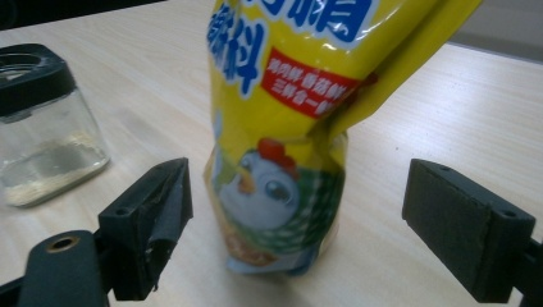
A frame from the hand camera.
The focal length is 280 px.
[INFO] nearest pick (the yellow plastic pouch at (282, 128), the surface at (204, 85)): the yellow plastic pouch at (282, 128)
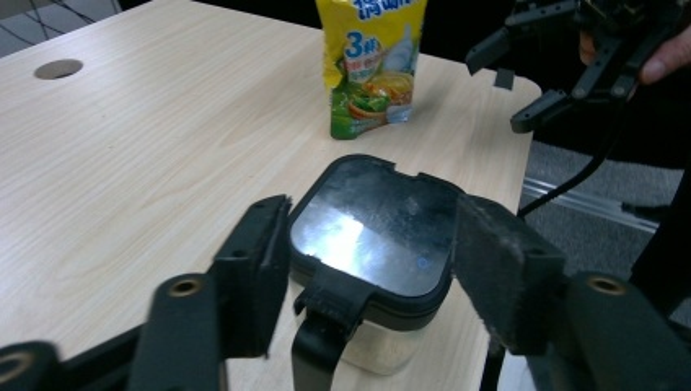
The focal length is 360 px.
[INFO] nearest pick (the surface at (514, 90), the surface at (74, 160)): the surface at (74, 160)
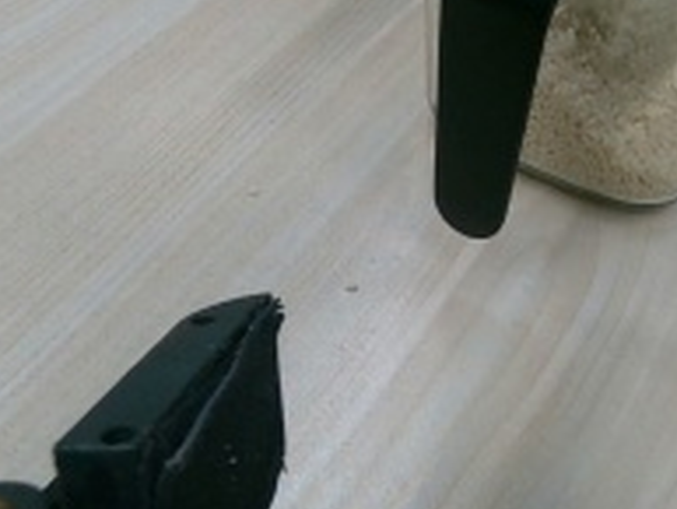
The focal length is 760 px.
[INFO] nearest pick (the black handle at (482, 57), the surface at (594, 268)): the black handle at (482, 57)
